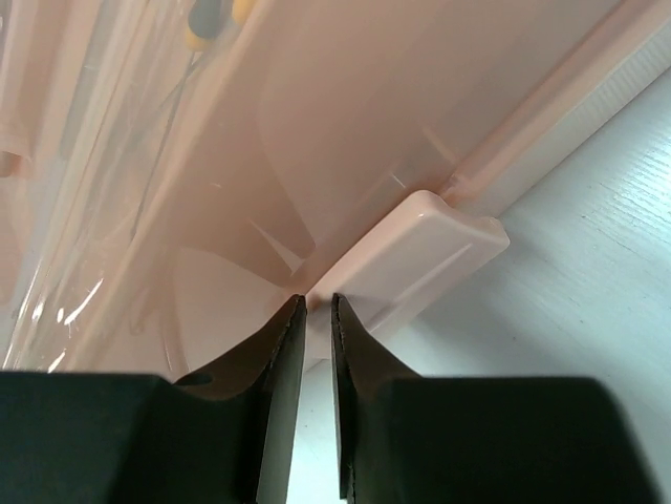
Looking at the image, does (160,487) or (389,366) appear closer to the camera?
(160,487)

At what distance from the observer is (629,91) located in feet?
0.624

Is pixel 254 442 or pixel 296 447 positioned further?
pixel 296 447

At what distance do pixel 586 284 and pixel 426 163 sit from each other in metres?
0.135

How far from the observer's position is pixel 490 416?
3.2 cm

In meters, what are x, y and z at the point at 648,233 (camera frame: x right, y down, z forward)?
(0.152, -0.012, 0.198)

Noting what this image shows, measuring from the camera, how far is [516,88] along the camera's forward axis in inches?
4.99

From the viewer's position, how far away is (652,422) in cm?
20.0

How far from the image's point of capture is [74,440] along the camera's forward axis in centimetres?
3.0

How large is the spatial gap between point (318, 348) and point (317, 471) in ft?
0.762

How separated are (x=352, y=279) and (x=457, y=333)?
0.472 ft

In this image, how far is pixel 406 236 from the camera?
132 mm

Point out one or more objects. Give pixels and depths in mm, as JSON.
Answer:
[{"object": "pale latch", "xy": [418, 252], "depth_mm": 139}]

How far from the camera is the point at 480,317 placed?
25.3 cm

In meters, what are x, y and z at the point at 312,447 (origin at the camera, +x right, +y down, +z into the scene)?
(-0.020, 0.164, 0.353)

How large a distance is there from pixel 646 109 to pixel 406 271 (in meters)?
0.154

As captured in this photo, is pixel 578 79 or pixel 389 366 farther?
pixel 578 79

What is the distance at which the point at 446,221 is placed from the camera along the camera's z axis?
0.425 feet
